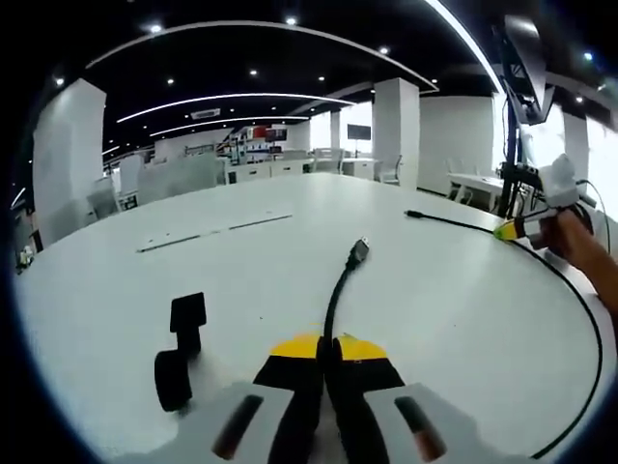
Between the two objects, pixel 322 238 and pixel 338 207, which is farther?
pixel 338 207

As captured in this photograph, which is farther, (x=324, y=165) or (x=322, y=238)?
(x=324, y=165)

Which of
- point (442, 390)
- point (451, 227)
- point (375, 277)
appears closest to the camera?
point (442, 390)

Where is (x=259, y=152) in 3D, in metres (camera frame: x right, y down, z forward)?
(-1.968, -2.658, 5.714)

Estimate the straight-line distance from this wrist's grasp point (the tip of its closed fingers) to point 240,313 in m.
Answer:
0.068

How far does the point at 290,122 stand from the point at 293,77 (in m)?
2.662

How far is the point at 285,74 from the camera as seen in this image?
3.366 m

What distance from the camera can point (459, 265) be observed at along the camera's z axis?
20.1cm

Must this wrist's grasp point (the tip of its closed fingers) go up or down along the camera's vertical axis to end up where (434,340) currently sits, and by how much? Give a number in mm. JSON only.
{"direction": "down", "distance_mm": 22}

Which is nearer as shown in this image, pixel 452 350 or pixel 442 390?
pixel 442 390

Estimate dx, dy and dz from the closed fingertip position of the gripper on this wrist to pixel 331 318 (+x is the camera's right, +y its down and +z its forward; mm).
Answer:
(9, 6, 11)

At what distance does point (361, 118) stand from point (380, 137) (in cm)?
216.1

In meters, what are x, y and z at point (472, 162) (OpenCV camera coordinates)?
(3.307, -1.661, 3.383)

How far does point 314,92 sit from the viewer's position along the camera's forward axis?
15.333 ft

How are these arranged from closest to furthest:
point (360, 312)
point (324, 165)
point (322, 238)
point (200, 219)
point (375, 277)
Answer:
point (360, 312) < point (375, 277) < point (322, 238) < point (200, 219) < point (324, 165)

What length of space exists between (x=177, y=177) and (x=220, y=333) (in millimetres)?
979

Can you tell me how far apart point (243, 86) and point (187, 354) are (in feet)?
17.756

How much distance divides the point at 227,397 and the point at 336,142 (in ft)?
22.472

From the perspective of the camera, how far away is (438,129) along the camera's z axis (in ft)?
12.698

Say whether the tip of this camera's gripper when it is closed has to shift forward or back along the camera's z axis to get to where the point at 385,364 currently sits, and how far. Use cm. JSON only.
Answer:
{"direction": "back", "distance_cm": 5.3}

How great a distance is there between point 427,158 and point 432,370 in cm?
546.2

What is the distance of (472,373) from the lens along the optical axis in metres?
0.082

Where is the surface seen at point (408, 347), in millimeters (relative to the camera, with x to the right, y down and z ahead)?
(58, 73, 114)

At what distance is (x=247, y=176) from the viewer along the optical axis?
2067 mm

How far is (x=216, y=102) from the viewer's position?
414.8cm

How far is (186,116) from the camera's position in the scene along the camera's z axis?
13.877ft

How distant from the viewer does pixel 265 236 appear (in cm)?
28.8
